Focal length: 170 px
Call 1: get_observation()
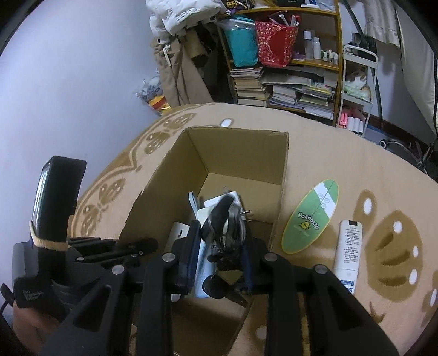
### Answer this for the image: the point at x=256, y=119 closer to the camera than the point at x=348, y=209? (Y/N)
N

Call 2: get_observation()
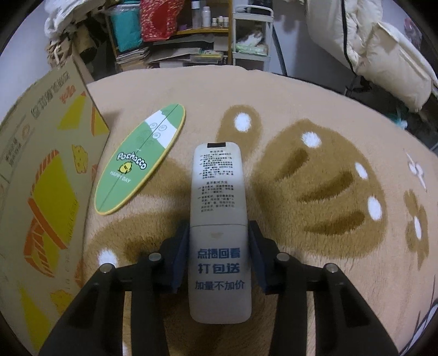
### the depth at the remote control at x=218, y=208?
It's about 11.2 centimetres away.

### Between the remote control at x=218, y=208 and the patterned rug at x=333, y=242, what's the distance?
I'd say 10.1 centimetres.

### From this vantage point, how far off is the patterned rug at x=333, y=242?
About 10.9 centimetres.

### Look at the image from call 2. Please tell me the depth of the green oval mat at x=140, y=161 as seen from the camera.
I'd estimate 14.3 centimetres.

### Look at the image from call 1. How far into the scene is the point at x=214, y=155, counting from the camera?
Depth: 26.6 centimetres.

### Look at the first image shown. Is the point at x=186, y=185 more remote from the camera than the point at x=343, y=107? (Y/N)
N

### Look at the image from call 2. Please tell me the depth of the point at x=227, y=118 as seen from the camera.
Estimated at 18.0 centimetres.

